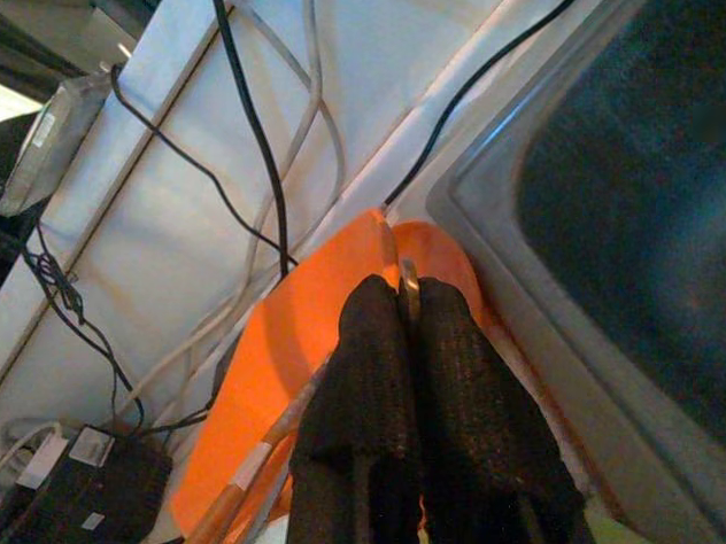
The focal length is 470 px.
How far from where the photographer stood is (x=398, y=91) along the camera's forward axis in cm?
38.5

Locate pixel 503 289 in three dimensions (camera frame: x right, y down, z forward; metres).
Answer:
(0.072, 0.009, 0.237)

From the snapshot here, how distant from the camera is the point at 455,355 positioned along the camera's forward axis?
0.229 feet

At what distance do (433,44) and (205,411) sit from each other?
0.414 m

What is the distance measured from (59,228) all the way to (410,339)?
0.420m

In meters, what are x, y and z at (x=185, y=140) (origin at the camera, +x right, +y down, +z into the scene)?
(-0.146, -0.108, 0.380)

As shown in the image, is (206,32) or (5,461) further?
(5,461)

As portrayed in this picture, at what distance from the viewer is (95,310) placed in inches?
17.91

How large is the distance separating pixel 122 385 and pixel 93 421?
0.071 metres

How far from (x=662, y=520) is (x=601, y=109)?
264 millimetres

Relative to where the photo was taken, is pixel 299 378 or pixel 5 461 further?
pixel 5 461

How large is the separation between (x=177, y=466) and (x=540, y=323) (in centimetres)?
43.7

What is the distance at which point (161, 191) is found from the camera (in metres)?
0.400

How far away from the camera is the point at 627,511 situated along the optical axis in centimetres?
13.4

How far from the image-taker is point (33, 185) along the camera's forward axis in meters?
0.345

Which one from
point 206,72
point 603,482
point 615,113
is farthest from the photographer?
point 206,72

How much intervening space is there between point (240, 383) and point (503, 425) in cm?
28.6

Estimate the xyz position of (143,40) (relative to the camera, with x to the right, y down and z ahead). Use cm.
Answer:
(-16.0, -16.9, 33.6)

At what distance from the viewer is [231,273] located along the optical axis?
0.445m

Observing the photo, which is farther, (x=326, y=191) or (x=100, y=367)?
(x=100, y=367)

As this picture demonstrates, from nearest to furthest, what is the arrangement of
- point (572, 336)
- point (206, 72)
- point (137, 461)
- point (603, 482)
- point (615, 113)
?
1. point (603, 482)
2. point (572, 336)
3. point (615, 113)
4. point (206, 72)
5. point (137, 461)

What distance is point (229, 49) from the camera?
29.7 centimetres

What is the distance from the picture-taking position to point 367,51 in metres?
0.365
